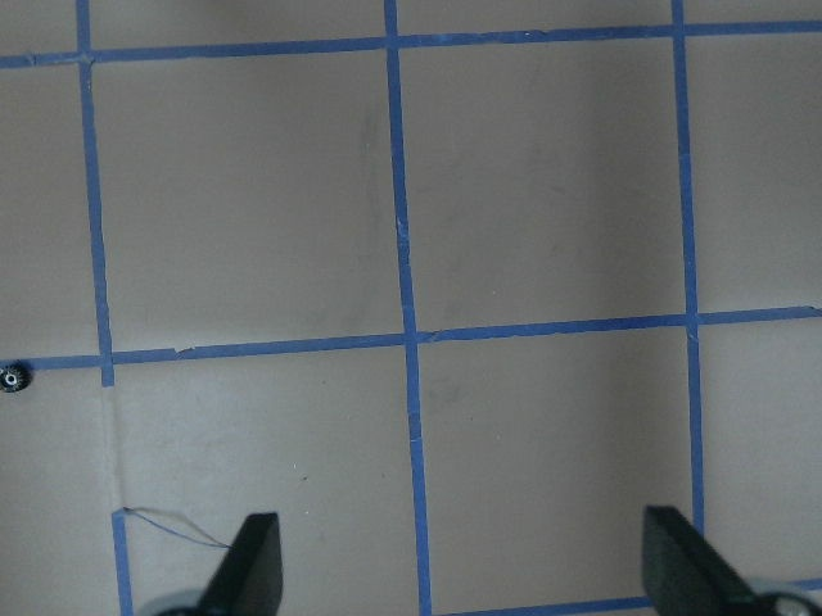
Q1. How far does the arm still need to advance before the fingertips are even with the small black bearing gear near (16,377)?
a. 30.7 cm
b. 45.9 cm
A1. a.

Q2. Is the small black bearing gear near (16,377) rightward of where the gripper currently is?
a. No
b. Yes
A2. a.

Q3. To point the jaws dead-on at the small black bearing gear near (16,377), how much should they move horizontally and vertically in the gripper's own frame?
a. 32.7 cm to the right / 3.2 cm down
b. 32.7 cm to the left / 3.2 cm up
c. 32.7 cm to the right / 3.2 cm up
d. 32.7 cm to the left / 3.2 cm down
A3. d.

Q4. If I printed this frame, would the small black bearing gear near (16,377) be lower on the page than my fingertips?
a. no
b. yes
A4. a.

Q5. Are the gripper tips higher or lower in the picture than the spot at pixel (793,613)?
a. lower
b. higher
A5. b.

